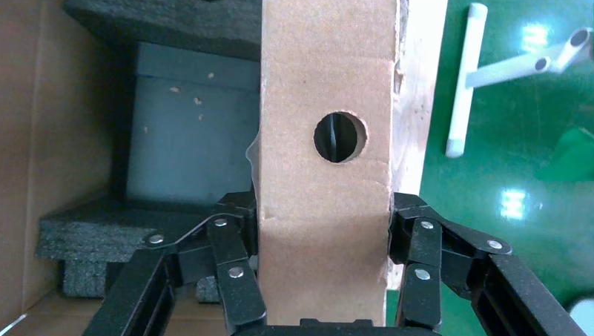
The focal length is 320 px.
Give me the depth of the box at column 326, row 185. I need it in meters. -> 0.122 m.
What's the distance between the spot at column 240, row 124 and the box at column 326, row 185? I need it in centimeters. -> 35.8 cm.
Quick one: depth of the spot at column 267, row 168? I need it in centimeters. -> 12.0 cm.
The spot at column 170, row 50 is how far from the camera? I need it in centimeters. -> 42.7 cm.
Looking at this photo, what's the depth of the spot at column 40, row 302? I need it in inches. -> 13.6 in.
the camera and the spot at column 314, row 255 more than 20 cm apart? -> Nope.
